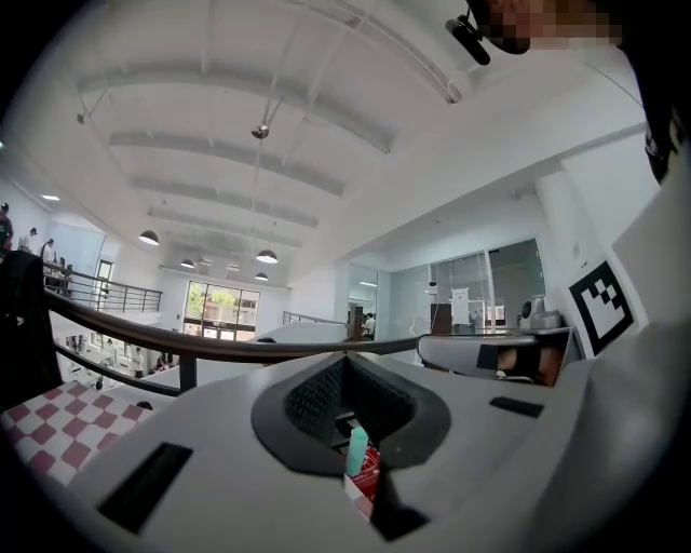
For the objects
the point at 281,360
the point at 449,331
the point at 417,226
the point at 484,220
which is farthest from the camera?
the point at 484,220

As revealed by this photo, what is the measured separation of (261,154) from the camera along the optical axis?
8.016 ft

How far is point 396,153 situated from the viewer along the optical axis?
2.046 metres

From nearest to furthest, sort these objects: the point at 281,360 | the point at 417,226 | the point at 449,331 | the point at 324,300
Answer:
the point at 281,360
the point at 449,331
the point at 417,226
the point at 324,300

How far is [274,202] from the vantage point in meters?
3.821

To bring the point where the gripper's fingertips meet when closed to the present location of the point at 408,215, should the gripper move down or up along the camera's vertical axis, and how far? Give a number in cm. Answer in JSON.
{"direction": "up", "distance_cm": 72.3}

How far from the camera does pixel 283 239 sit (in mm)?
5362

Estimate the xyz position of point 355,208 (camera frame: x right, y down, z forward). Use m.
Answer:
(0.213, -1.212, 2.856)

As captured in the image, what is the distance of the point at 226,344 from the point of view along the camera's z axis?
19.36 inches

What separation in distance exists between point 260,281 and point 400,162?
19.963 ft

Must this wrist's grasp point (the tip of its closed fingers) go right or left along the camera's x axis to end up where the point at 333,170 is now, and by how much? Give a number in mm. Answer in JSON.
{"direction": "left", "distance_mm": 223}

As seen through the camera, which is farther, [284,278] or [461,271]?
[284,278]

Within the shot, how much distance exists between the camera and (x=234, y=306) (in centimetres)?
571.6

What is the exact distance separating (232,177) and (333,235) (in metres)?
2.656

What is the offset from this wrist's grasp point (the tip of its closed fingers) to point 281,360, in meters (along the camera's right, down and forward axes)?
(-0.257, 0.286, 0.469)

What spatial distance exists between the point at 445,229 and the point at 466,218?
501 mm

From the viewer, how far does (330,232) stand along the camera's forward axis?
3.695m

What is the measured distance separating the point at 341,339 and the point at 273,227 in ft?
13.321

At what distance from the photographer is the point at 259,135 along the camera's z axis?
1308 millimetres

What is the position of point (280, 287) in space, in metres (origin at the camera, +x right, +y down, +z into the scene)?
(-2.626, 0.534, 6.409)

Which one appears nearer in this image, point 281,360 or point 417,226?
point 281,360

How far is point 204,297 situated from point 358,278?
6.121 metres

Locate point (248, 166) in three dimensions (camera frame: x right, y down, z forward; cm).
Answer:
(-191.2, -217.4, 263.9)

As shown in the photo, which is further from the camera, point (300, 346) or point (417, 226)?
point (417, 226)

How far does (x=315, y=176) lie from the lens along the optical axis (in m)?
3.036

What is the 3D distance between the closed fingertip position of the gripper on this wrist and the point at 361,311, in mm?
2421

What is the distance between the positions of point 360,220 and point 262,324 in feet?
18.032
